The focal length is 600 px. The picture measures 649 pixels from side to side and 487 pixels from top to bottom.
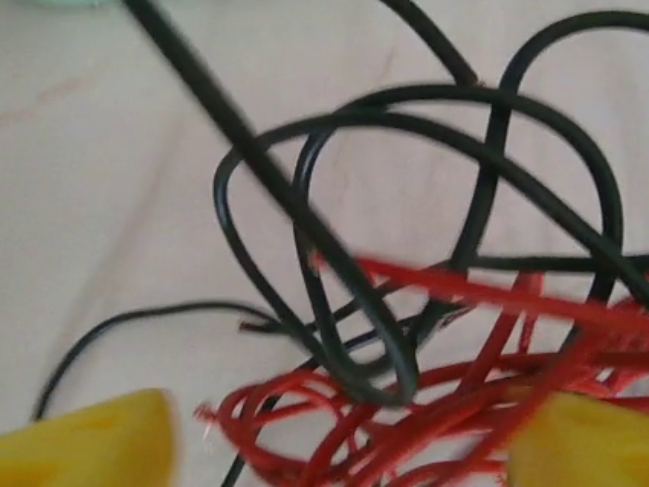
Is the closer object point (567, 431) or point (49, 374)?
point (567, 431)

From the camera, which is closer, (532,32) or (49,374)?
(49,374)

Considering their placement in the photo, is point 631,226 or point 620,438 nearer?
point 620,438

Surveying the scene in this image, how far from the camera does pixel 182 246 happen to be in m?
0.222

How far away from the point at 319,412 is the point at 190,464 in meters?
0.047

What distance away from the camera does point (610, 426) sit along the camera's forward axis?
0.078 meters

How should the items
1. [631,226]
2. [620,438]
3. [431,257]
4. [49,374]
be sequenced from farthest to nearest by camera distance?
[631,226] → [431,257] → [49,374] → [620,438]

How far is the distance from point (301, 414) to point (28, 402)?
0.091 meters

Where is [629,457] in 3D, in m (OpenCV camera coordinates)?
(0.036, 0.025, 0.072)

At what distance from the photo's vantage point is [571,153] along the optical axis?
26.3cm

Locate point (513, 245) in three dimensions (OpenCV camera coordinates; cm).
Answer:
(7.8, 0.0, 24.7)

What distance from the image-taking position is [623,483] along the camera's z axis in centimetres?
6.6

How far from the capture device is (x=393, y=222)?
240 mm

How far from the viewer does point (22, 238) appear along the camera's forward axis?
0.698 feet

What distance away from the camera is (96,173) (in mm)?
223

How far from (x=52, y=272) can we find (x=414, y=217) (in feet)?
0.448

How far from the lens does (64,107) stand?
0.744 ft

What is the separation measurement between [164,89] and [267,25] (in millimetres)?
53

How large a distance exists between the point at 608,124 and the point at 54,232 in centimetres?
24.0

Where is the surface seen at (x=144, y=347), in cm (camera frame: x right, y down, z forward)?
(-6.2, 3.6, 21.2)

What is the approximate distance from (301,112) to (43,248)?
0.361ft

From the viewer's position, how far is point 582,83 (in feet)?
0.900

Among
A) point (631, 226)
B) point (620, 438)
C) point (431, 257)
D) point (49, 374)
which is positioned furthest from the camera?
point (631, 226)
